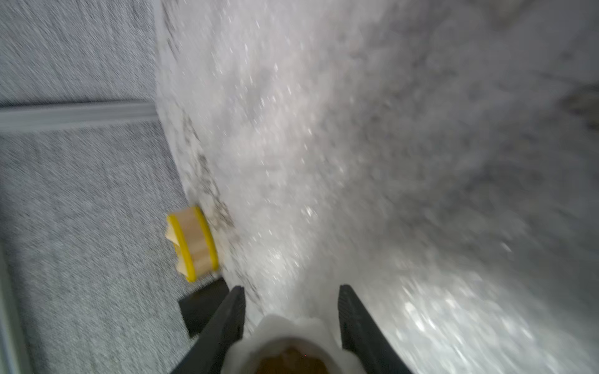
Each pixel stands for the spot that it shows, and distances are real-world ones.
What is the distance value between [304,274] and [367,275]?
7.6 centimetres

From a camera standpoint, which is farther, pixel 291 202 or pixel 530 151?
pixel 291 202

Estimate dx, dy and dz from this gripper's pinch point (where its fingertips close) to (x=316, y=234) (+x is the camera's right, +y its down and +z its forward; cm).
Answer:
(1.9, -1.2, 7.5)

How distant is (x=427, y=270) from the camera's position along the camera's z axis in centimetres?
10.6

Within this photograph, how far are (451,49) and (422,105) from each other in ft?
0.064

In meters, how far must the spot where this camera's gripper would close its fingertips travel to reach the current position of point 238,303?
0.025

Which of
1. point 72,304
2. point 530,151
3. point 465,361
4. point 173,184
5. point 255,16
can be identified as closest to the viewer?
point 530,151

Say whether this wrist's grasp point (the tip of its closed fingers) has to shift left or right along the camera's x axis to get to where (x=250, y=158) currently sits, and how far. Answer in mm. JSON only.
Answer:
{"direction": "left", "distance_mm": 45}

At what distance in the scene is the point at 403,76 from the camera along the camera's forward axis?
0.092m

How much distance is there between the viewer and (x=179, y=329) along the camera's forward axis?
1.791ft

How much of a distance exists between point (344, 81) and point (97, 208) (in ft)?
2.228

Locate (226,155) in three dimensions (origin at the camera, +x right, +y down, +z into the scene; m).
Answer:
(-0.087, -0.034, 0.276)

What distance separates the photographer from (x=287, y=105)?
15.7 centimetres

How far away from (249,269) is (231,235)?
0.216ft

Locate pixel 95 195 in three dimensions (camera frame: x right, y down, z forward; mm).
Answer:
(-506, 31, 537)

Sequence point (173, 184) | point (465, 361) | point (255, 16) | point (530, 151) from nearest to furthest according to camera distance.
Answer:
1. point (530, 151)
2. point (465, 361)
3. point (255, 16)
4. point (173, 184)

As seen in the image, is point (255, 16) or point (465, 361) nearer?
point (465, 361)

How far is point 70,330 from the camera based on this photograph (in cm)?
45.2

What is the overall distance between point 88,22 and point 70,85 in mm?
192

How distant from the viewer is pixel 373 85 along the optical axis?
0.103m

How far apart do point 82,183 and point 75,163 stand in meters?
0.051

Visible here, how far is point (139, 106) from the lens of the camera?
626 millimetres

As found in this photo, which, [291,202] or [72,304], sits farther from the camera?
[72,304]

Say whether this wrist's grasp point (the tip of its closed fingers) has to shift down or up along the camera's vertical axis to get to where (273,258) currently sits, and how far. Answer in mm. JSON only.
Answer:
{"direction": "down", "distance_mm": 32}

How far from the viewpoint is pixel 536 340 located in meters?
0.079

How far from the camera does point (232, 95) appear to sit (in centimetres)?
22.1

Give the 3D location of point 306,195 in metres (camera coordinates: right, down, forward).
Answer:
(0.011, 0.009, 0.168)
